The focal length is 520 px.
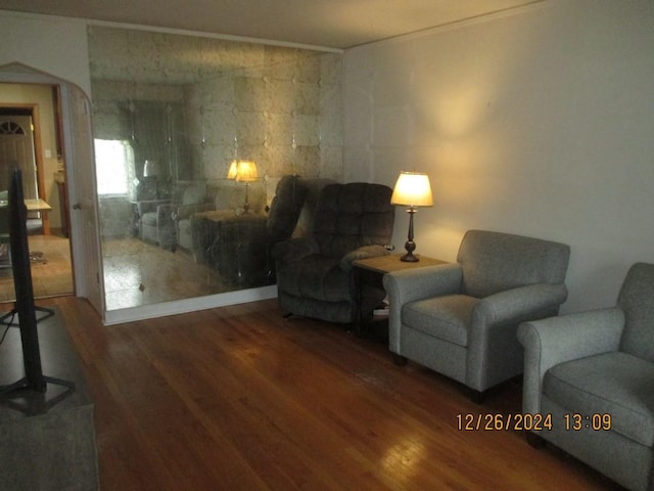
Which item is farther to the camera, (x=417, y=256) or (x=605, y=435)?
(x=417, y=256)

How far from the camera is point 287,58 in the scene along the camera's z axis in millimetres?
4637

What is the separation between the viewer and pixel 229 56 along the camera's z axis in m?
4.33

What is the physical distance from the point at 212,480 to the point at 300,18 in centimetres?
301

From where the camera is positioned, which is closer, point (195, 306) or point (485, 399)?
point (485, 399)

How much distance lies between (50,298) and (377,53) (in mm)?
3721

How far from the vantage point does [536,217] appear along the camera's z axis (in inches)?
133

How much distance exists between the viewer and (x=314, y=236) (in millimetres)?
4574

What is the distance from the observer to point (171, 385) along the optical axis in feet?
10.2

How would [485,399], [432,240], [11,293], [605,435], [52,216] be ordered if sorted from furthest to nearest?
[52,216], [11,293], [432,240], [485,399], [605,435]

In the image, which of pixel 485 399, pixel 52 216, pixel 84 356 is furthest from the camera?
pixel 52 216

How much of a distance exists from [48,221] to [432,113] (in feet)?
22.2

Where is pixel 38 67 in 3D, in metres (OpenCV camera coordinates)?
(-2.01, -1.24, 3.62)

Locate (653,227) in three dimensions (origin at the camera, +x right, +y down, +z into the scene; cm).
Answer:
(175, -10, 279)

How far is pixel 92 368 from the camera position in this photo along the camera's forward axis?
3.34m

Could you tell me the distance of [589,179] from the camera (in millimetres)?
3082

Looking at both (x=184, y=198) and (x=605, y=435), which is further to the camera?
(x=184, y=198)

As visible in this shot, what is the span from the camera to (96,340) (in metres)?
3.82

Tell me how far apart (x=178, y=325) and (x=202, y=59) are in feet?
7.01

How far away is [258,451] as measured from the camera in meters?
2.45

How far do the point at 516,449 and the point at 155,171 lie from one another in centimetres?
316

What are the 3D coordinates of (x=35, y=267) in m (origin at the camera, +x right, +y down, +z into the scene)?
(-3.38, 0.25, 6.05)

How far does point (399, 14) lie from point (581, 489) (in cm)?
301
